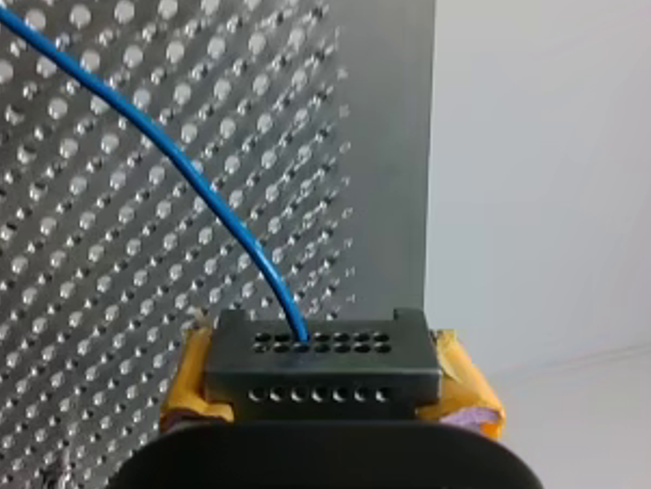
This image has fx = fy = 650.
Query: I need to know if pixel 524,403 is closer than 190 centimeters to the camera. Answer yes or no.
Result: Yes.
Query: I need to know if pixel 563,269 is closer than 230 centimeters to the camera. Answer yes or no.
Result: Yes.
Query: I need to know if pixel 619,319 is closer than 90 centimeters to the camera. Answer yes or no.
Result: No.
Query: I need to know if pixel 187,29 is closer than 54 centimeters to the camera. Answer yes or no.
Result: Yes.
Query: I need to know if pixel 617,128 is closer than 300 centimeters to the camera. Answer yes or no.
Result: Yes.
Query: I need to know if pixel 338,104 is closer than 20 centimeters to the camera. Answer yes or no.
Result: No.
